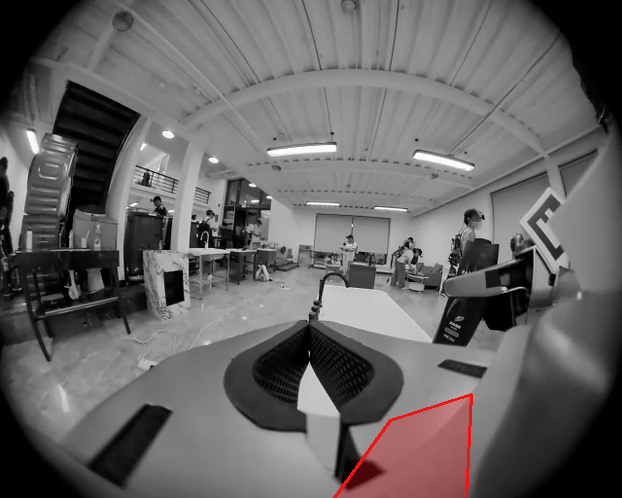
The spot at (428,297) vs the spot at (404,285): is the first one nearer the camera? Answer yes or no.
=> Yes.
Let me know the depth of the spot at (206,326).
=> 1.37m.
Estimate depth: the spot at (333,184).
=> 4.08m.
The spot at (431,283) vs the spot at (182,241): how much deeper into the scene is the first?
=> 1.87m.
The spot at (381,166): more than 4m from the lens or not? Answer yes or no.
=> No.
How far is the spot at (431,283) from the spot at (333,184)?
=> 4.28m.
